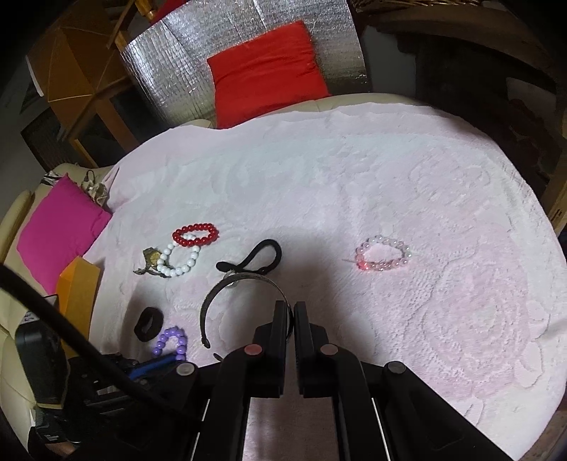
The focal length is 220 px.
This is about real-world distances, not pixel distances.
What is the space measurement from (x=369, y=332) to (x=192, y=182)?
403 mm

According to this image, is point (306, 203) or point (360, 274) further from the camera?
point (306, 203)

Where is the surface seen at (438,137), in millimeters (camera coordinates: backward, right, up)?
(-250, 242, 178)

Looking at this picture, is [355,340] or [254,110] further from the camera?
[254,110]

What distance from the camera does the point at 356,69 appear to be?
2.049 ft

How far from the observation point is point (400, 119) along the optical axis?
30.0cm

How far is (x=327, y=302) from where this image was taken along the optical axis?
0.178m

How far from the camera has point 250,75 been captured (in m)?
0.573

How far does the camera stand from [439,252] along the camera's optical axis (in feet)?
0.548

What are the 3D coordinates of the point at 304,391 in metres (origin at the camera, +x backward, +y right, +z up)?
(-0.067, 0.006, -0.052)

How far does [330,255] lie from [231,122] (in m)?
0.657

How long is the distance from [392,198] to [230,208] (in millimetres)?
207

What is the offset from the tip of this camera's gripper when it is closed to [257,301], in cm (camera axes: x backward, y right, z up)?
(-6.7, -2.9, -1.2)

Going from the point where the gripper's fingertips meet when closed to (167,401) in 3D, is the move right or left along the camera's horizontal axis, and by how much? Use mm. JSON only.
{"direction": "left", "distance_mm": 40}

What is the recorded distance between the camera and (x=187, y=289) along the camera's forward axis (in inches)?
9.09

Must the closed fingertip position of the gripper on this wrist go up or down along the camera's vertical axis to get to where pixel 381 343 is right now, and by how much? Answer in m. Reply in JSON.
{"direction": "down", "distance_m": 0.035}

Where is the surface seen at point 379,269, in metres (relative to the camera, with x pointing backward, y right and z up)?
(-0.179, 0.082, -0.018)

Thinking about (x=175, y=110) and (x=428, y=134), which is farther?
(x=175, y=110)

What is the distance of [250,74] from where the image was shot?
1.879ft

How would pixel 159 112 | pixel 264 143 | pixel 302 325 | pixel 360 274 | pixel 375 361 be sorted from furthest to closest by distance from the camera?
pixel 159 112, pixel 264 143, pixel 360 274, pixel 375 361, pixel 302 325

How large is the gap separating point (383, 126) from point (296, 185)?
20.0 centimetres

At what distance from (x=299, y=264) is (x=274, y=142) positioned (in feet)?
0.879

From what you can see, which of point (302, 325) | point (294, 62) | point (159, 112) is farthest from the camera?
point (159, 112)

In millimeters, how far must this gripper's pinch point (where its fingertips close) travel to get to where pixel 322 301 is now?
58

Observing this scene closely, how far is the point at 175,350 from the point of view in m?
0.190

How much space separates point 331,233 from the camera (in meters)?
0.217

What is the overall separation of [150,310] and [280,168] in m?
0.266
